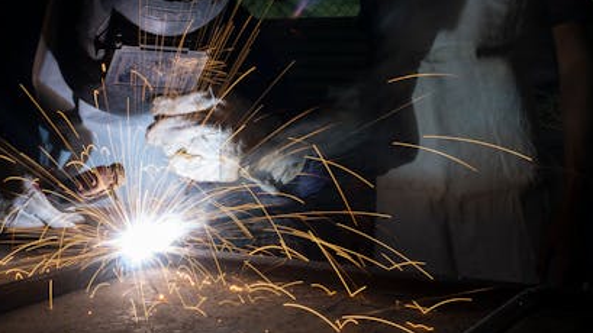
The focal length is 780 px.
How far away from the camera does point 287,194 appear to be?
2.45 m

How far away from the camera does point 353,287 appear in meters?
1.81

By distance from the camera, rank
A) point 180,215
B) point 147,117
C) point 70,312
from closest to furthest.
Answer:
point 70,312, point 180,215, point 147,117

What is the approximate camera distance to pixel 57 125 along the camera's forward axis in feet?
9.49

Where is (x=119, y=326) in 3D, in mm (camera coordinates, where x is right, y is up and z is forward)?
(-343, -312, 1491)

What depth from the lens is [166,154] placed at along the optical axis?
280cm

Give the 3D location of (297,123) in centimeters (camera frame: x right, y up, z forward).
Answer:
(0, 15, 276)

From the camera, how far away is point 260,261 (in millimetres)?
1972

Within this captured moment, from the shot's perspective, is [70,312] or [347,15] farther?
[347,15]

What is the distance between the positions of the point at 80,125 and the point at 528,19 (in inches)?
63.7

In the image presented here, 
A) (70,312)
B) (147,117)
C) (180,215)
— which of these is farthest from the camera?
(147,117)

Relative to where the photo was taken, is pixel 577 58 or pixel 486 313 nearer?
pixel 486 313

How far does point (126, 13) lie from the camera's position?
2337 millimetres

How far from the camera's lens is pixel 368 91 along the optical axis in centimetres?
275

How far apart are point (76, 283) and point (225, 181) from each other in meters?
0.85

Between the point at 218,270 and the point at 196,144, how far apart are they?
0.63 m

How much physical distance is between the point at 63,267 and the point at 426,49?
55.5 inches

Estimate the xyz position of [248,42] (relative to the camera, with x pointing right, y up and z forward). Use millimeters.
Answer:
(-176, 455, 2859)

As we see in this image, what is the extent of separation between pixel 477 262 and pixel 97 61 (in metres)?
1.40

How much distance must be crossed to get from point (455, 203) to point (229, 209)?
0.76m

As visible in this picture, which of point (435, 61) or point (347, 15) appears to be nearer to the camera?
point (435, 61)

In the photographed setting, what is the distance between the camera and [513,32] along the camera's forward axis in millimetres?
2542

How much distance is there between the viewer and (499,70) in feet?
8.37
